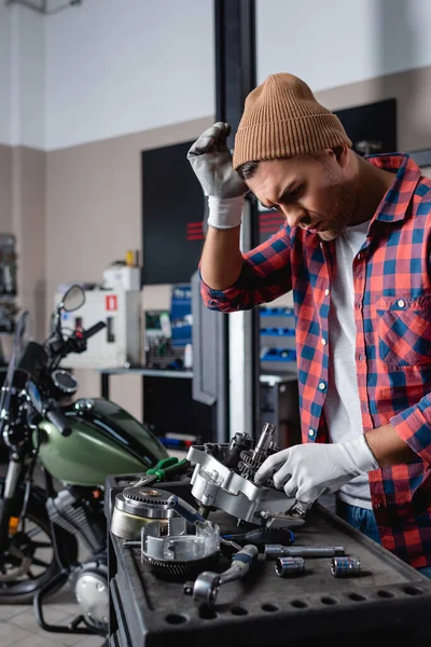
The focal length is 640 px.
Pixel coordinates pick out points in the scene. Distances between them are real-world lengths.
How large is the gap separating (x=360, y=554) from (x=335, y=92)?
3360mm

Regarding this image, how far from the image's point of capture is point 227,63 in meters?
2.77

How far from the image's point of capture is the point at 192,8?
432 centimetres

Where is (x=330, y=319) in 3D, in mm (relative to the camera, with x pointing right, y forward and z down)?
(217, 1221, -7)

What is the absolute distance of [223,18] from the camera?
2.78m

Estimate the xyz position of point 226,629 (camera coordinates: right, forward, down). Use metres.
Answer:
(0.01, 0.61, 0.29)

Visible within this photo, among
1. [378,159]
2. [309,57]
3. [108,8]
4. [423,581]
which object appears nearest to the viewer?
[423,581]

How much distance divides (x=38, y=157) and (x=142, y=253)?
4.50ft

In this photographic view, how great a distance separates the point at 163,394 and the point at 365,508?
129 inches

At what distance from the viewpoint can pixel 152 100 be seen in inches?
179

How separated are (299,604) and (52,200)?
4.91m

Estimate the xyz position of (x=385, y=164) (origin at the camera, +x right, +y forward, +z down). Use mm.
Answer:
(324, 1229, -303)

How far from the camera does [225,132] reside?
122 cm

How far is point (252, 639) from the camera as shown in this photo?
62cm

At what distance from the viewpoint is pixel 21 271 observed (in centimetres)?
505

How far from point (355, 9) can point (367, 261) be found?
9.74 feet

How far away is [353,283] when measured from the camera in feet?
3.83

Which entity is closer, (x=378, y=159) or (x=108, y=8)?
(x=378, y=159)

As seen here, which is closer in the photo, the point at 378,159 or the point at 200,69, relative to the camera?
the point at 378,159

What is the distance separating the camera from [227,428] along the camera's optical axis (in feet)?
9.50

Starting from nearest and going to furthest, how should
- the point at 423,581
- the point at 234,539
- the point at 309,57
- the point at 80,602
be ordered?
the point at 423,581
the point at 234,539
the point at 80,602
the point at 309,57

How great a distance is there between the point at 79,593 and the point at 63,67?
4.28 m

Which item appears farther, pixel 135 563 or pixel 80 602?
pixel 80 602
